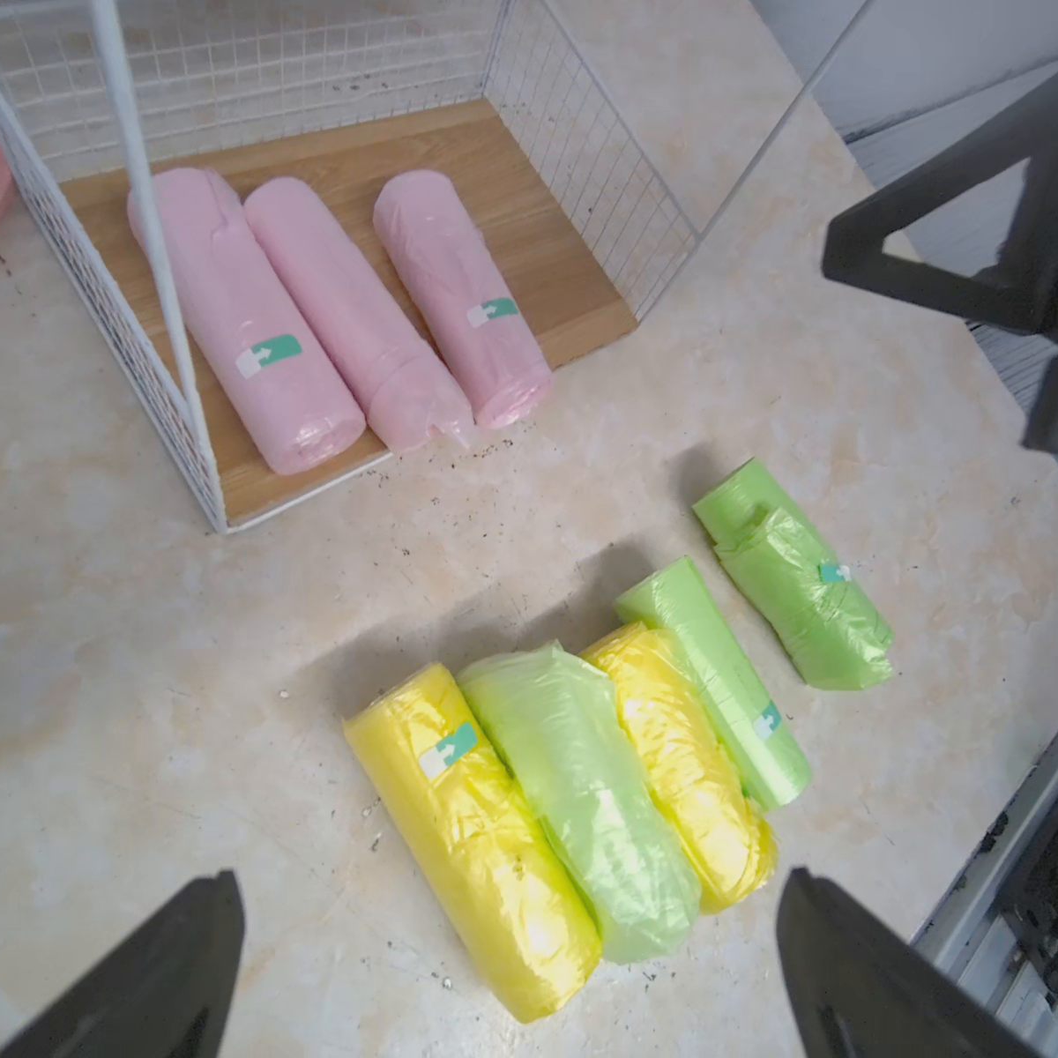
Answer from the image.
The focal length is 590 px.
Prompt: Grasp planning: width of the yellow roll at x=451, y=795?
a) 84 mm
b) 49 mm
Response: b)

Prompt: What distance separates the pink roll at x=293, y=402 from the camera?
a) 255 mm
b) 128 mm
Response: a)

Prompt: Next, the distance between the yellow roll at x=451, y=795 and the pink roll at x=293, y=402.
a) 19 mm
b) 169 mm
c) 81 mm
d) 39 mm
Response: b)

